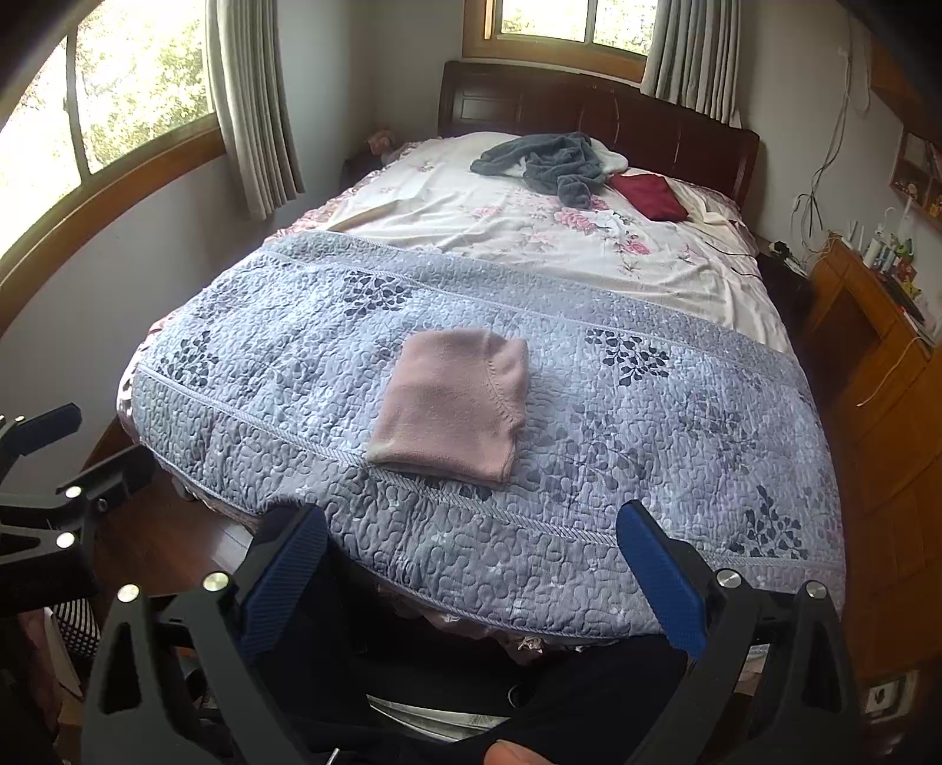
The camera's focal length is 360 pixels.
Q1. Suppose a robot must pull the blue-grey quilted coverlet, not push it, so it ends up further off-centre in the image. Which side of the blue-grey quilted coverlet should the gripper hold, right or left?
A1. left

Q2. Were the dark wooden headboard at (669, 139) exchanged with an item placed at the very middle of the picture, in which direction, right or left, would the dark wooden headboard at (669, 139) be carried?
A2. left

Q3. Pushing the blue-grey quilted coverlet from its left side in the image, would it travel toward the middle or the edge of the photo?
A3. the middle

